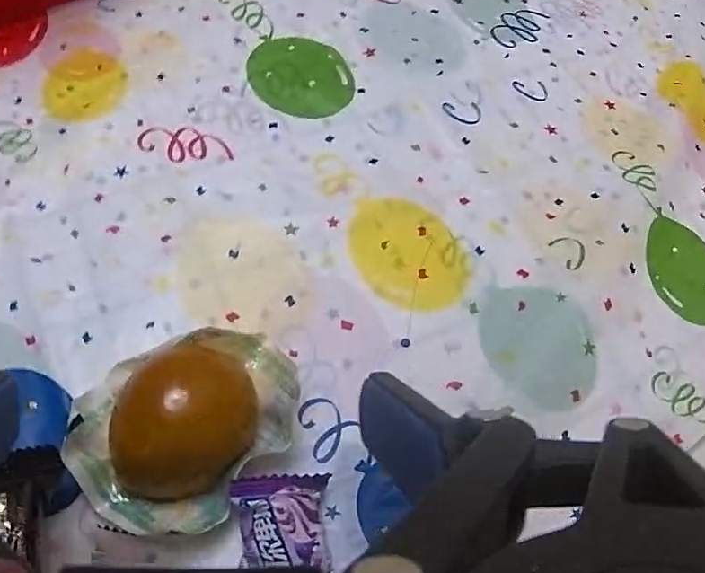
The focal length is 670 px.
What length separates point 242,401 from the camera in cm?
17.5

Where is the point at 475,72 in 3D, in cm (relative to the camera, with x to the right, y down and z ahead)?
(5.7, -9.2, 28.2)

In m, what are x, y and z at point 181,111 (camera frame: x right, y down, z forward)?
(-0.067, -0.070, 0.254)

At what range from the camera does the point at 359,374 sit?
8.18 inches

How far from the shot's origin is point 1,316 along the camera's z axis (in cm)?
20.1

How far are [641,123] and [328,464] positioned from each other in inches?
8.09

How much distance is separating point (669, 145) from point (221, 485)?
23.5cm

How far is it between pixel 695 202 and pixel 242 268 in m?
0.193

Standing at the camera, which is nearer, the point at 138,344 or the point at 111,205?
the point at 138,344

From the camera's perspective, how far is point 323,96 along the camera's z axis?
0.870 ft

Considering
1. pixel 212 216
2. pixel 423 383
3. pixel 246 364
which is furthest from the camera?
pixel 212 216

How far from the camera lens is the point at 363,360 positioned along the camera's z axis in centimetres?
21.0

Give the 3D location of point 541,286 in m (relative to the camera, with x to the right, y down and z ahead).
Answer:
(0.067, 0.001, 0.231)

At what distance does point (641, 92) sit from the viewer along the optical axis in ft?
0.957

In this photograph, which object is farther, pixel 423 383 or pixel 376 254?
pixel 376 254

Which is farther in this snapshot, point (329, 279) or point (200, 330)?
point (329, 279)

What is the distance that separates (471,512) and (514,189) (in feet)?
0.638

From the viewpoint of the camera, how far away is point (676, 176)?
266 millimetres

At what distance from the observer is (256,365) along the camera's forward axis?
0.186 meters

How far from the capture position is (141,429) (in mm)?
165

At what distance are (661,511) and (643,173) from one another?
0.224 metres

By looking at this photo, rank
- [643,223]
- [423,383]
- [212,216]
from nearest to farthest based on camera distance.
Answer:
[423,383]
[212,216]
[643,223]

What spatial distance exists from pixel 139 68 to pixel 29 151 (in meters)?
0.061
